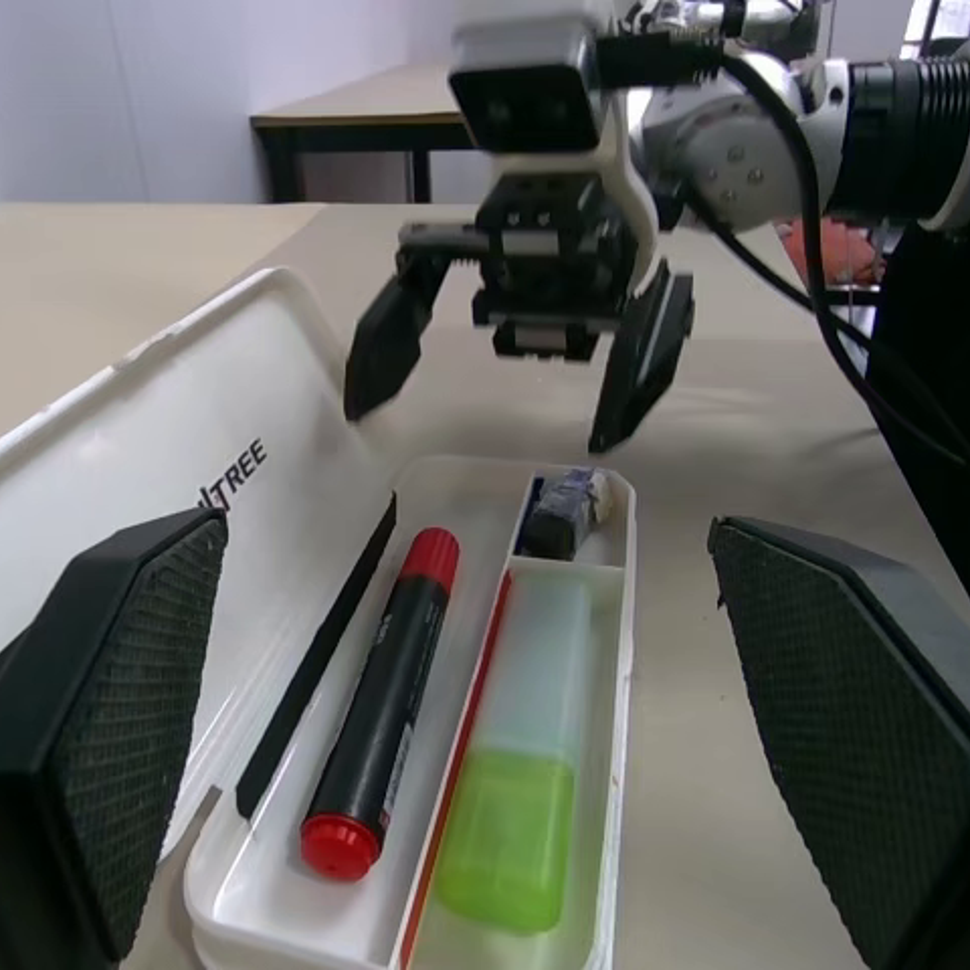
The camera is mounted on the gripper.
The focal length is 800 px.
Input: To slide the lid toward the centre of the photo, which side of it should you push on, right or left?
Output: left
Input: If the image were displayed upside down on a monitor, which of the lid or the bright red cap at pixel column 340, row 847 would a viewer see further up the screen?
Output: the bright red cap
